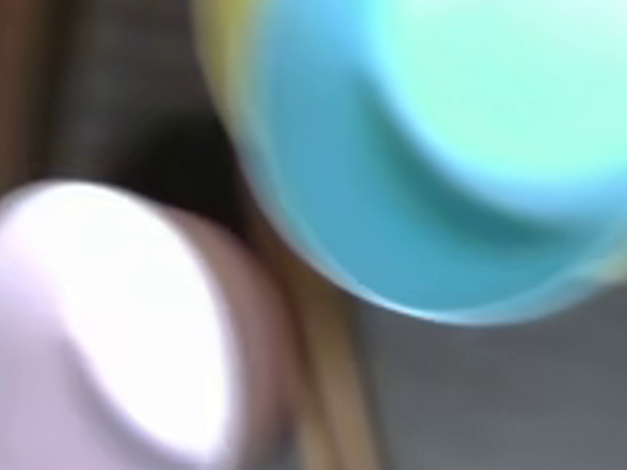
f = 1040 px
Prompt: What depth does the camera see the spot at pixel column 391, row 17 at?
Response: 30.2 cm

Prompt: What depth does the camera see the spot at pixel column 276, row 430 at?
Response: 34.1 cm

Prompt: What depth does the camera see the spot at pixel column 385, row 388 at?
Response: 32.3 cm

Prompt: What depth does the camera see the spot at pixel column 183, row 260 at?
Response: 30.5 cm

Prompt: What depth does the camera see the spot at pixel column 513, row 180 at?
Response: 29.2 cm

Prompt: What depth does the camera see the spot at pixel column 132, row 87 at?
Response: 37.1 cm

